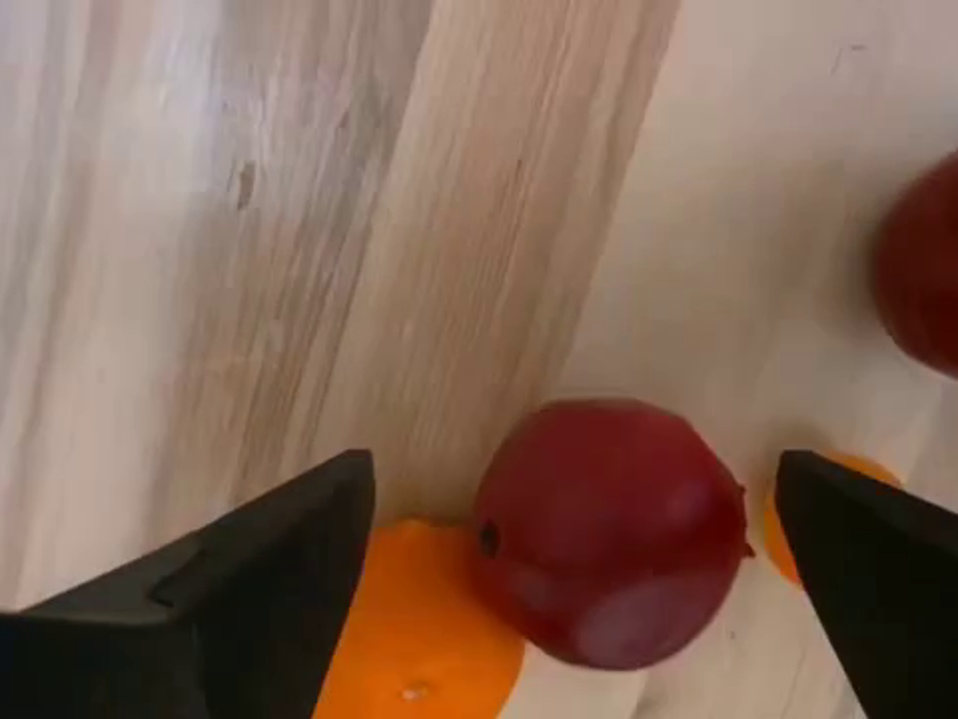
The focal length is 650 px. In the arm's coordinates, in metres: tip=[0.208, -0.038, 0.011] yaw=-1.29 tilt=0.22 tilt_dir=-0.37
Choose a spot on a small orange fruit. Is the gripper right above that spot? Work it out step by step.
Small orange fruit: at (430, 656)
Spot straight below the gripper: (588, 479)
Offset right in the image ≈ -0.027 m
Offset up in the image ≈ -0.030 m
Image right, in the arm's axes = (cos(yaw), sin(yaw)) = (cos(-1.29), sin(-1.29)) = (0.277, -0.961)
Image up, in the arm's axes = (-sin(yaw), cos(yaw)) = (0.961, 0.277)
Move = offset right × image right + offset up × image up = -0.027 × (0.277, -0.961) + (-0.030) × (0.961, 0.277) = (-0.036, 0.018) m
Target = tip + move = (0.208, -0.038) + (-0.036, 0.018) = (0.172, -0.020) m
Distance to move = √((-0.036)² + 0.018²) = 0.040 m
Lined up (within 0.02 m)? 0.040 ≥ 0.02, so no
